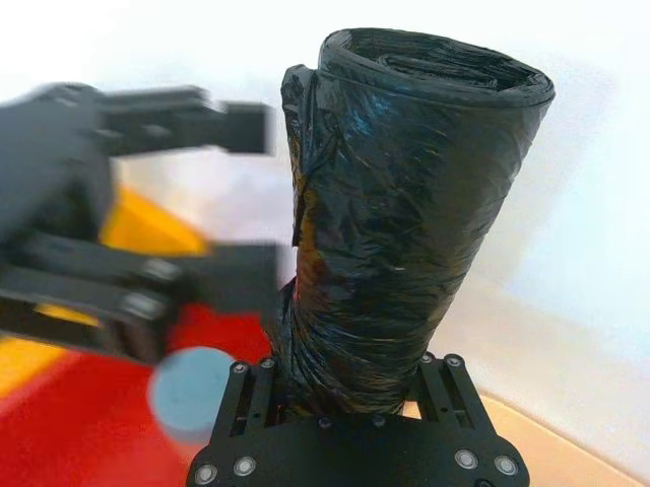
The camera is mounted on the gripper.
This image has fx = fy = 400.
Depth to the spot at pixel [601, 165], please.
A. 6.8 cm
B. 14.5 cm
B.
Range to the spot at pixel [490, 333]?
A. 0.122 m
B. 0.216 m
B.
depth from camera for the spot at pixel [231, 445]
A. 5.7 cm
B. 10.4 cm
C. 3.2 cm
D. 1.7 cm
B.
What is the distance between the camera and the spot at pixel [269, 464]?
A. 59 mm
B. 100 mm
B.
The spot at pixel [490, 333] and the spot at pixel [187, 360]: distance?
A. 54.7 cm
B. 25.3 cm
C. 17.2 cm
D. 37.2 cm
C.
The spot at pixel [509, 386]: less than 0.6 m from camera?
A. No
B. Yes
B.
